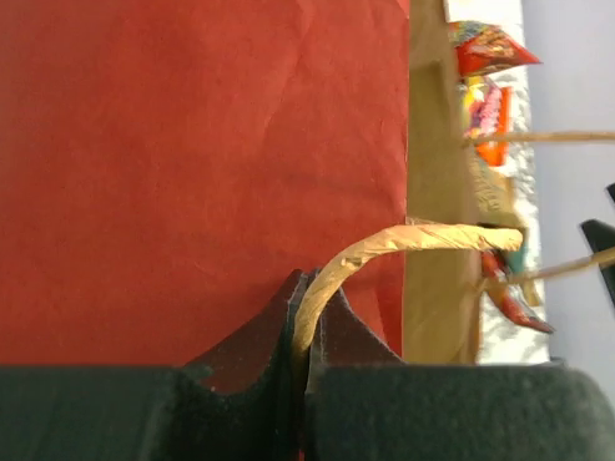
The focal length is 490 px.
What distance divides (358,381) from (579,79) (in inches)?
38.27

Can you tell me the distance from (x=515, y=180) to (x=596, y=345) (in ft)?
1.018

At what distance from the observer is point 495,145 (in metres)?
0.692

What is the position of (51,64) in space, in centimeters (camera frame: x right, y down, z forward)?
(-7.9, -5.2, 15.3)

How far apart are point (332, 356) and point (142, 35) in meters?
0.128

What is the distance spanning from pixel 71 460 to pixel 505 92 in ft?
2.612

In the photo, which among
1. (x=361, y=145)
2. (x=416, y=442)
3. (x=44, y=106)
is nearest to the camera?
(x=416, y=442)

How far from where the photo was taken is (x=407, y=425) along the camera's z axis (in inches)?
1.20

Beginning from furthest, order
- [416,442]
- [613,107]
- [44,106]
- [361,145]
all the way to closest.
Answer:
1. [613,107]
2. [361,145]
3. [44,106]
4. [416,442]

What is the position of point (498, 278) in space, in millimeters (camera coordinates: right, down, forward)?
(216, 54, 542)

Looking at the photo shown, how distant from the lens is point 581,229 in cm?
36.2

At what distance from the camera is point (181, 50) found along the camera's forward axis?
16.2 centimetres

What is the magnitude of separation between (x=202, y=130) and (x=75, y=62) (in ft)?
0.141

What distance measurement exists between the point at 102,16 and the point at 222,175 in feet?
0.204

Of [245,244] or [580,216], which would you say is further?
[580,216]

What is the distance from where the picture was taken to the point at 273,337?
0.092m

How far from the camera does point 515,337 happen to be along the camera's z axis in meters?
0.741

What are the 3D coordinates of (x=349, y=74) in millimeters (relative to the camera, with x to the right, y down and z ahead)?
(16, -58, 180)

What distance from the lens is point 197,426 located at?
39 millimetres

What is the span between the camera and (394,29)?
188 mm

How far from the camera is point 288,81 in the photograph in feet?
0.571

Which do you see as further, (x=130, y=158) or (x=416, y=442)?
(x=130, y=158)
